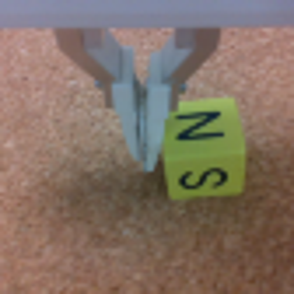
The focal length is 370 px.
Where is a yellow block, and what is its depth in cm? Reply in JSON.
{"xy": [204, 152], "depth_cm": 15.6}
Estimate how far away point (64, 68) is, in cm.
25.5
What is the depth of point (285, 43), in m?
0.245
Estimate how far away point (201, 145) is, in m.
0.158
